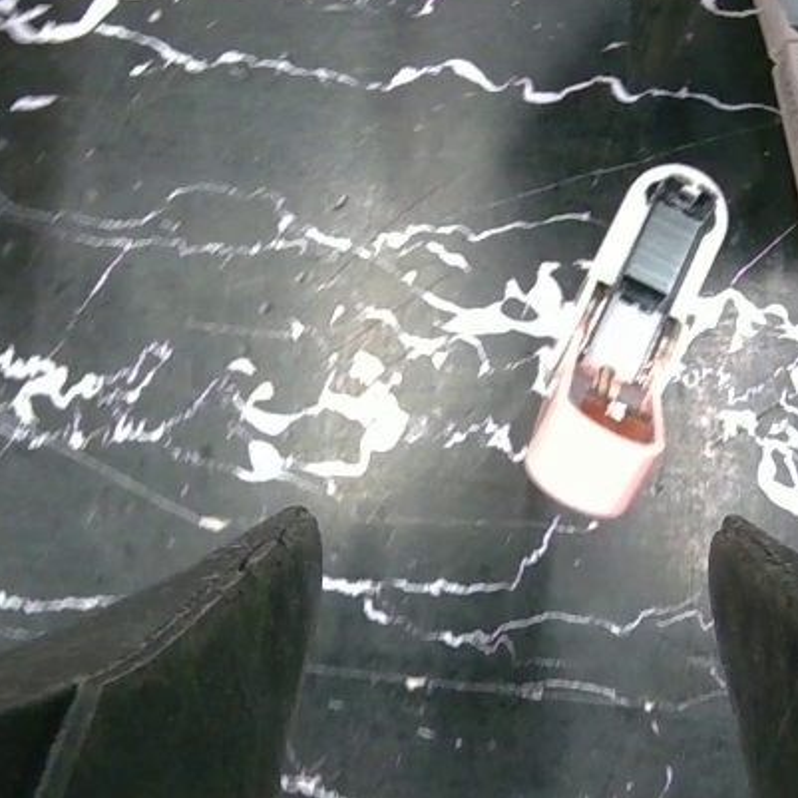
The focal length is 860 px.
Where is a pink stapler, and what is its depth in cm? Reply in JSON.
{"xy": [596, 446], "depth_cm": 15.0}
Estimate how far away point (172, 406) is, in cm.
21.2
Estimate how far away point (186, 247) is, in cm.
21.6
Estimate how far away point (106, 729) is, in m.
0.073
